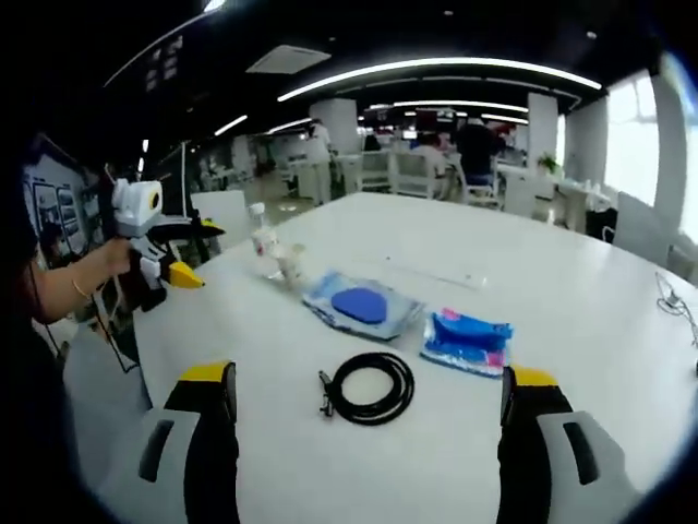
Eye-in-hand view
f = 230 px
Q1. Need depth of the oval packet at x=360, y=306 from the camera. (in centimeters) No need to be exact. Answer in JSON.
A1. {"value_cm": 40}

Q2. At what distance from the camera does point x=185, y=190 appear in centimeters? No need to be exact. Answer in JSON.
A2. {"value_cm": 53}

Q3. I want to know how far point x=365, y=432 is from the camera. (in centimeters) No need to be exact. Answer in JSON.
A3. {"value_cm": 22}

Q4. So how far away from us is point x=230, y=131 in this picture in centimeters? No need to be exact. Answer in JSON.
A4. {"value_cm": 419}

Q5. Find the distance between point x=205, y=145 and the camera. (in centimeters) No need to be exact. Answer in JSON.
A5. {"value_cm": 400}

Q6. Please report the distance between the lens and point x=360, y=417. (in centimeters) No need to be exact. Answer in JSON.
A6. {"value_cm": 23}

Q7. What depth would a depth sensor at the camera report for point x=227, y=163 in centimeters? No need to be exact. Answer in JSON.
A7. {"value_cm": 442}

Q8. From the oval packet at x=360, y=306, how far is point x=227, y=163 in centimeters? No need to be exact. Answer in JSON.
A8. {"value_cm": 575}

